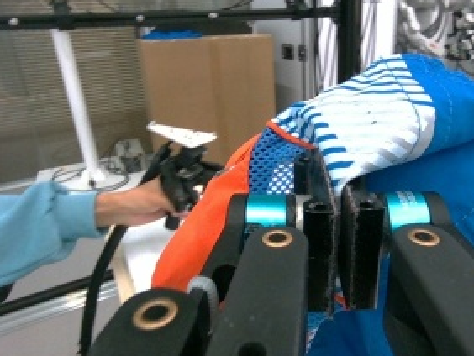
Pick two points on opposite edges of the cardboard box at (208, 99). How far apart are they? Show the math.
Real size ≈ 74.6 cm
Endpoints: (146, 103), (274, 95)
Size in pixels = √((274 − 146)² + (103 − 95)²) = 128 px
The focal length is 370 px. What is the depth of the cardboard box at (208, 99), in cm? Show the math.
Depth = focal length × real size / size in pixels = 370 × 74.6 / 128 = 215.6 cm
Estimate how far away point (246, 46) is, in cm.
208.9
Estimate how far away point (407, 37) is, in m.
2.826
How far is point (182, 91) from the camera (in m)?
2.013
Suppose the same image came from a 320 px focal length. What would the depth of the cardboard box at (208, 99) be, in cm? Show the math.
Depth = focal length × real size / size in pixels = 320 × 74.6 / 128 = 186.5 cm
